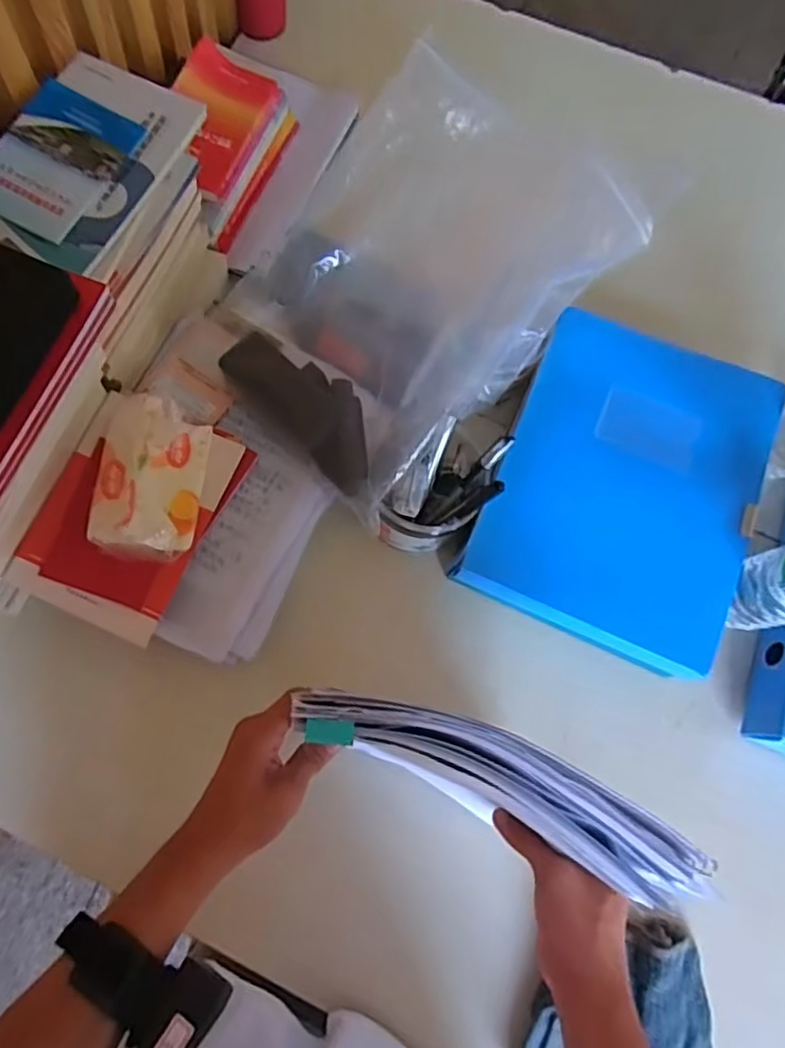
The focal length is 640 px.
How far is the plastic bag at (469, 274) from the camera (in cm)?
61.4
